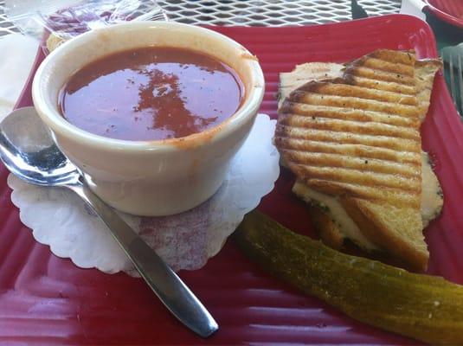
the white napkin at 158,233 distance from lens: 331 millimetres
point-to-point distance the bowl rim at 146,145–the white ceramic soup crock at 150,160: 7 millimetres
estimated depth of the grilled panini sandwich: 356 millimetres
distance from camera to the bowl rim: 289 millimetres
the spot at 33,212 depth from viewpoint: 334 millimetres
